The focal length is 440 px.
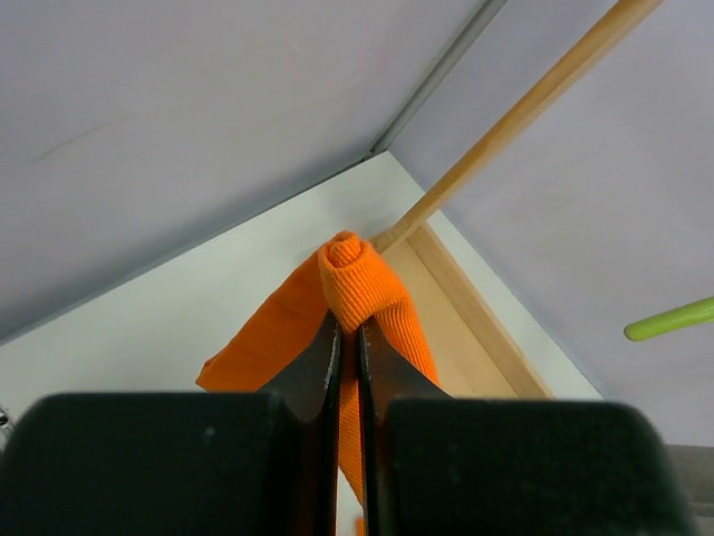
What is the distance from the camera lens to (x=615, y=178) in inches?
26.01

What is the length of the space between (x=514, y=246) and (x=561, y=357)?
0.744ft

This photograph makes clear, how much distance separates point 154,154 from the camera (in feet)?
1.295

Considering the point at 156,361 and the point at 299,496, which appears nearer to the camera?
the point at 299,496

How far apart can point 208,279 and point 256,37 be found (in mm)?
290

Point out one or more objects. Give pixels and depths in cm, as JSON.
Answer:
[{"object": "trousers", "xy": [368, 285], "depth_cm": 12.6}]

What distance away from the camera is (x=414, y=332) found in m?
0.139

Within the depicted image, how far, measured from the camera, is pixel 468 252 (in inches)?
32.82

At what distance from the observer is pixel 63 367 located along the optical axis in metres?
0.423

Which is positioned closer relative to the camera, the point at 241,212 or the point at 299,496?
the point at 299,496

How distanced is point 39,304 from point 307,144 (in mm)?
381

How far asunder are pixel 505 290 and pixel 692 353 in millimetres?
309

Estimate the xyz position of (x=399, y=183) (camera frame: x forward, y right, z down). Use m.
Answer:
(0.832, 0.079, -0.164)

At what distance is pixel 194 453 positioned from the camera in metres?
0.032

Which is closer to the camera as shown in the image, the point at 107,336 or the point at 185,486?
the point at 185,486

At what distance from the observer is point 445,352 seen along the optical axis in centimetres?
67.2

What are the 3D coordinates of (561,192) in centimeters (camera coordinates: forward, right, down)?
(71.8, 33.6, -12.8)

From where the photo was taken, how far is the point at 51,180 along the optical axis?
0.331m
